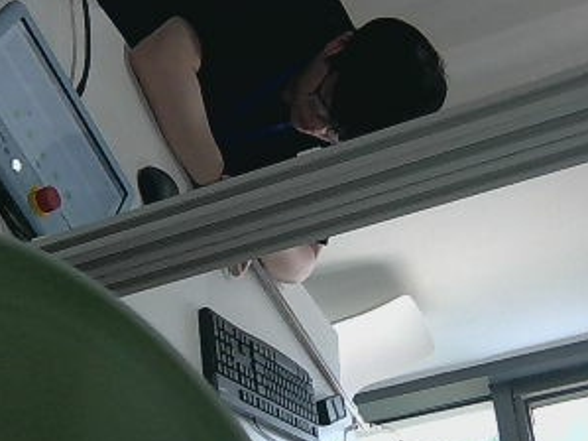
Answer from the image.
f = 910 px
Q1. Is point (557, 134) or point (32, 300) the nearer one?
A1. point (32, 300)

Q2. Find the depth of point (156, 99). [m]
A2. 1.46

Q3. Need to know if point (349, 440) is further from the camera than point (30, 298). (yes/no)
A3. Yes

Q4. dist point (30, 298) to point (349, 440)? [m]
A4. 1.79

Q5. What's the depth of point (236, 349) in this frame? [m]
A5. 1.46

